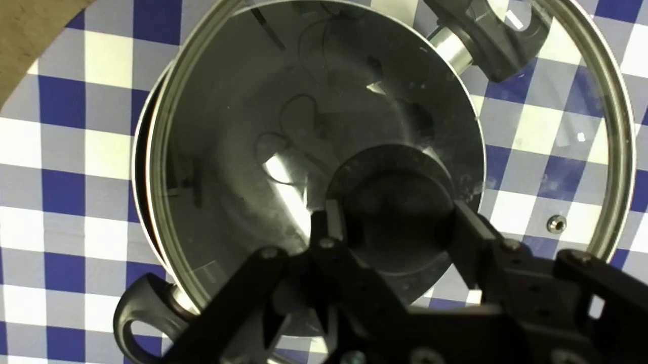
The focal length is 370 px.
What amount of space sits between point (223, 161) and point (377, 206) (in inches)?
3.92

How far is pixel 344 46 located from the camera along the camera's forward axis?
0.627 ft

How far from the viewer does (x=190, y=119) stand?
0.200 m

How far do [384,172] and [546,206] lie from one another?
1.032 ft

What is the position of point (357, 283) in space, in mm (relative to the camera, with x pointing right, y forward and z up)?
(9, 98, -27)

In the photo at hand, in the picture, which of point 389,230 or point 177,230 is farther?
point 177,230

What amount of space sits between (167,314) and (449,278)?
28.4 cm

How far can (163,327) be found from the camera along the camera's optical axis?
28.3cm

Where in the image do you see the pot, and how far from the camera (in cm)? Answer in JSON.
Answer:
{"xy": [228, 116], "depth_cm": 20.2}

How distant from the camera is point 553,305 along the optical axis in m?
0.091

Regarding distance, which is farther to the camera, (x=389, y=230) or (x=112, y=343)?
(x=112, y=343)

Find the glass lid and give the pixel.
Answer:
[567,147]

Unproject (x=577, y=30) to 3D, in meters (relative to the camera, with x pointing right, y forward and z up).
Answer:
(0.123, 0.181, 0.075)

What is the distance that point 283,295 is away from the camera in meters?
0.112

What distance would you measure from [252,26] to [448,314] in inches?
6.35

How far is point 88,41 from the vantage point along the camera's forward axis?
0.323 metres

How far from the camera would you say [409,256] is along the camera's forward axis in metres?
0.154

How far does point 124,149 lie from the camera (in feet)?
1.144

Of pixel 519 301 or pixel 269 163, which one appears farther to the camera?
pixel 269 163
